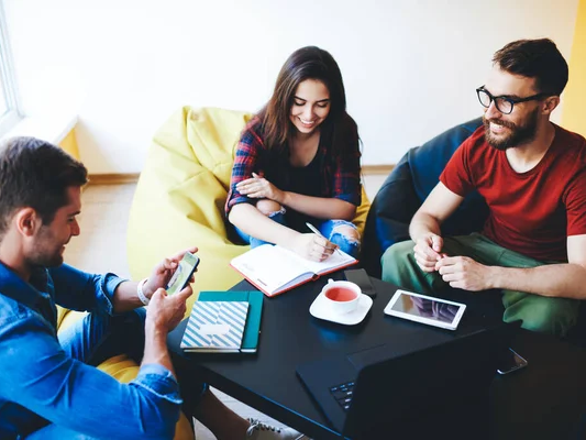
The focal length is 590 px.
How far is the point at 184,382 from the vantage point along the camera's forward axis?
1562 mm

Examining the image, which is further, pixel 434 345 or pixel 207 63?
pixel 207 63

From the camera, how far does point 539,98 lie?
1.81 m

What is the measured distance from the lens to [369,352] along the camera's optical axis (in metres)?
1.39

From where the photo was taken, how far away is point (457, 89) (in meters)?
3.67

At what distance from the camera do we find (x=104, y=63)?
336 centimetres

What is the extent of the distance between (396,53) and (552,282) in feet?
6.95

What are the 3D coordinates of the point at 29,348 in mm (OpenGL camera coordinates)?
(-492, -239, -1093)

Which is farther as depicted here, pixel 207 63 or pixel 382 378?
pixel 207 63

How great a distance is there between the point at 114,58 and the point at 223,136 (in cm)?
107

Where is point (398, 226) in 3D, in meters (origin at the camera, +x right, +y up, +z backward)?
(0.40, -0.02, -2.22)

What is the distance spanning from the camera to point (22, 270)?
3.93ft

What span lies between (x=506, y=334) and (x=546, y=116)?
0.89 m

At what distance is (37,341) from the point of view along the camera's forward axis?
110 cm

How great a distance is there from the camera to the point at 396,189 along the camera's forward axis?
2.37m

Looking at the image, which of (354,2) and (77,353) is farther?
(354,2)

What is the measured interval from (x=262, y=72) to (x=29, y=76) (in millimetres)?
1334

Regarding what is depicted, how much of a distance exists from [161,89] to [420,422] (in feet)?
8.94

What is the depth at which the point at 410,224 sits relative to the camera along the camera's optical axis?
2.14m

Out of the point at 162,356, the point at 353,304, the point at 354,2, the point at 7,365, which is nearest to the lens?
the point at 7,365

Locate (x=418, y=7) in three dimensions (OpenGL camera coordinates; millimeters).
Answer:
(724, 1229, -3424)

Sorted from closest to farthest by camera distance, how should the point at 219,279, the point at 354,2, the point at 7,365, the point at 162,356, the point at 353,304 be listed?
the point at 7,365
the point at 162,356
the point at 353,304
the point at 219,279
the point at 354,2

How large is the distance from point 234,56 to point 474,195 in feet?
5.76
